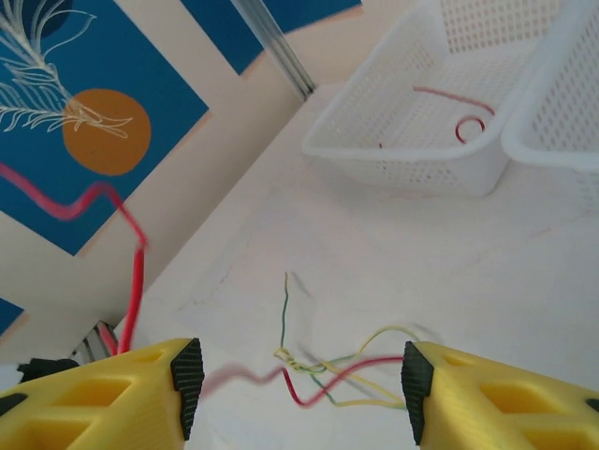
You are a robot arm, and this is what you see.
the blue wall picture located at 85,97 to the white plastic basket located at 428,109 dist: 60 centimetres
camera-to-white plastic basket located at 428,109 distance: 55 centimetres
